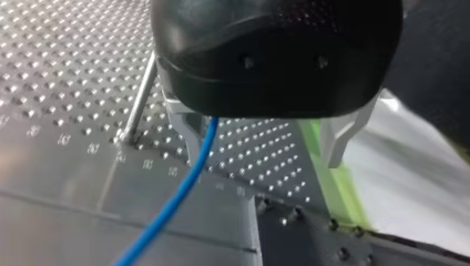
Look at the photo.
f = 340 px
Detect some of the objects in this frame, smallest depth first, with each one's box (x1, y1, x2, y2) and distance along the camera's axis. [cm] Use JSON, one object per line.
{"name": "black metal bracket", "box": [251, 196, 470, 266], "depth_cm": 26.2}
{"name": "metal rod", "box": [117, 51, 157, 142], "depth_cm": 26.3}
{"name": "metal bolt", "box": [256, 198, 272, 215], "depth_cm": 26.9}
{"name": "metal bolt", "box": [336, 247, 349, 262], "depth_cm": 28.1}
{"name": "metal bolt", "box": [287, 207, 303, 223], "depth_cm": 28.2}
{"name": "metal bolt", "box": [328, 218, 339, 231], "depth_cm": 30.2}
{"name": "metal bolt", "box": [352, 226, 365, 238], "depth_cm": 31.4}
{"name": "green tape strip", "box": [299, 120, 371, 231], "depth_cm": 36.0}
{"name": "white paper sheet", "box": [344, 99, 470, 256], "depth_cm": 45.8}

